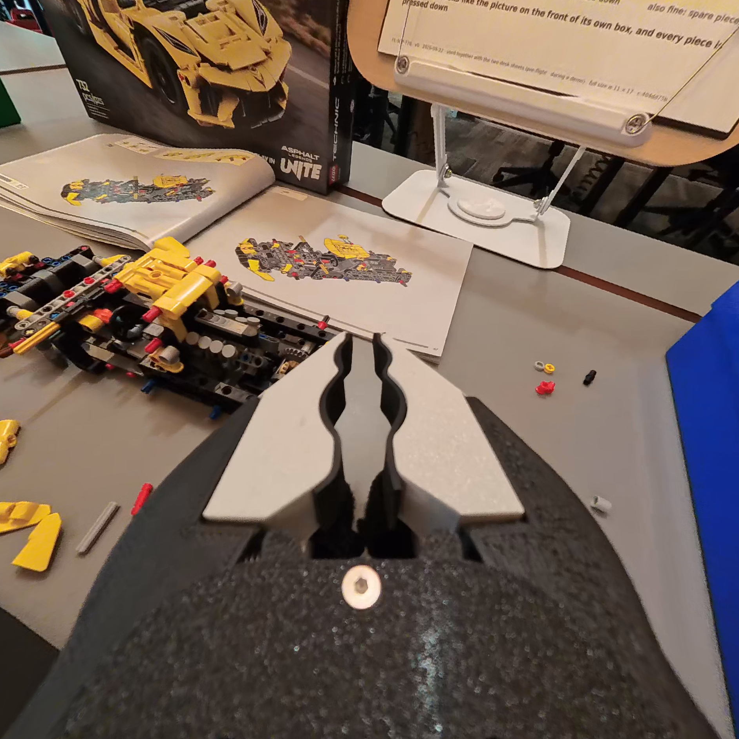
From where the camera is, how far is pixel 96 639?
47mm

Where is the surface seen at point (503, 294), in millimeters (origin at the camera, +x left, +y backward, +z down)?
(-133, -318, -75)

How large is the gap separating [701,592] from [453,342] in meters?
0.203

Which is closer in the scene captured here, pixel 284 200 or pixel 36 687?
pixel 36 687

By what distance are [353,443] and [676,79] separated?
0.342 metres

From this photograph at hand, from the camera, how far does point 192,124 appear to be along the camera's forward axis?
0.397 meters

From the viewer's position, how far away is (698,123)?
23.0cm

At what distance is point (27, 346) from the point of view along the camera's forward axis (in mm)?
170

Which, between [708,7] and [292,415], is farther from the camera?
[708,7]

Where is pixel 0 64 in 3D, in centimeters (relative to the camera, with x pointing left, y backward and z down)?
(63.2, -53.2, -51.9)

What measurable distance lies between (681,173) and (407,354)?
3618mm

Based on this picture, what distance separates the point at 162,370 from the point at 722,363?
0.367m

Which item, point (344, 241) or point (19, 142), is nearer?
point (344, 241)

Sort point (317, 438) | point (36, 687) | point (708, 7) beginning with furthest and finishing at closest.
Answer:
point (708, 7) > point (36, 687) > point (317, 438)

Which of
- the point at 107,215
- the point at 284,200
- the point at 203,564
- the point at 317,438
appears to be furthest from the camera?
the point at 284,200

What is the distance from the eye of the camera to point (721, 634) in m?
0.159

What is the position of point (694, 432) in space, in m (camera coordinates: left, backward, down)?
(-0.226, -0.224, 0.044)

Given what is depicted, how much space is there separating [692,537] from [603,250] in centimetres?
33.6

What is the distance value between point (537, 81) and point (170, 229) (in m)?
0.332

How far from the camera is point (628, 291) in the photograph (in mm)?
347

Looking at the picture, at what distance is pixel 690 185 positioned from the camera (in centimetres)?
248.6

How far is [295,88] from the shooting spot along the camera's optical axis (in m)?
0.328

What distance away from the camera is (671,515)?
7.77 inches
